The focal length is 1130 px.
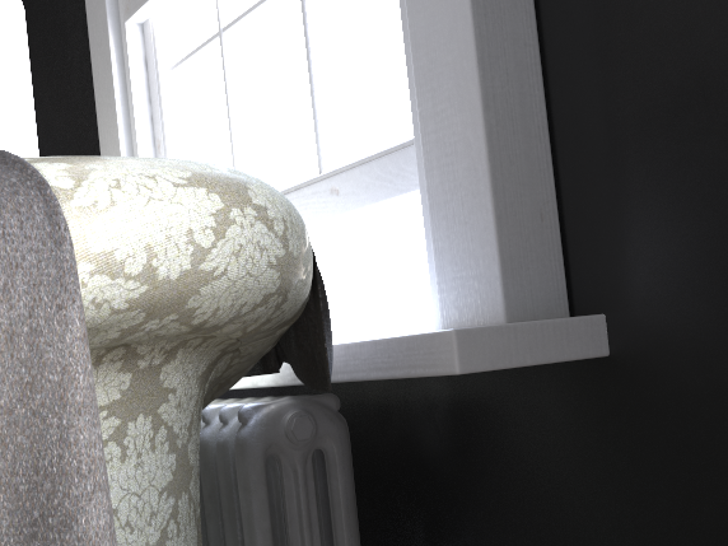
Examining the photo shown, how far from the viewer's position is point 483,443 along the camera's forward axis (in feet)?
6.85

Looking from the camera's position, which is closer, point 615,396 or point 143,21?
point 615,396

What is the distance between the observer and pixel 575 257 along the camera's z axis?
185cm

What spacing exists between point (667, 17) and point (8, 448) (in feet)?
3.76

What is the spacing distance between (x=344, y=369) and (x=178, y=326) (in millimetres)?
750

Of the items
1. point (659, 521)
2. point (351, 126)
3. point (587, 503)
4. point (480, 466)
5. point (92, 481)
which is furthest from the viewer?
point (351, 126)

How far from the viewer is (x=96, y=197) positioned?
1070 mm

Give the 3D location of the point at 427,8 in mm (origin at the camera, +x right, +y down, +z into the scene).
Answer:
(105, -445, 1926)

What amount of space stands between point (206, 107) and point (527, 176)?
135 centimetres

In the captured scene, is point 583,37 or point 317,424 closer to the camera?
point 583,37

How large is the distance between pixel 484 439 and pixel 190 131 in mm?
1404

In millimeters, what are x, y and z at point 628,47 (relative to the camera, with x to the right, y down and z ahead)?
(397, -339, 1731)

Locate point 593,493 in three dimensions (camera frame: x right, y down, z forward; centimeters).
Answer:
(37, 36, 184)

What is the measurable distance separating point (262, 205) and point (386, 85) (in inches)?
41.0

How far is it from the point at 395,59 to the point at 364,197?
279 mm

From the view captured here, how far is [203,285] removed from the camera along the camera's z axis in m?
1.16

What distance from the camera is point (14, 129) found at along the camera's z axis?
5.25 meters

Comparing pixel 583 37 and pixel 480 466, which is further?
pixel 480 466

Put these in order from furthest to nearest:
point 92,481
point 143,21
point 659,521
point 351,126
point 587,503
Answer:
point 143,21 > point 351,126 > point 587,503 > point 659,521 > point 92,481

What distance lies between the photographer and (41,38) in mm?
4321

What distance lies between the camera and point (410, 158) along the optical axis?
2137 mm

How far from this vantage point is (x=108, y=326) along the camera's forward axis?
1.10m

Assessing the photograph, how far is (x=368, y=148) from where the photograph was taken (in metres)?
2.31
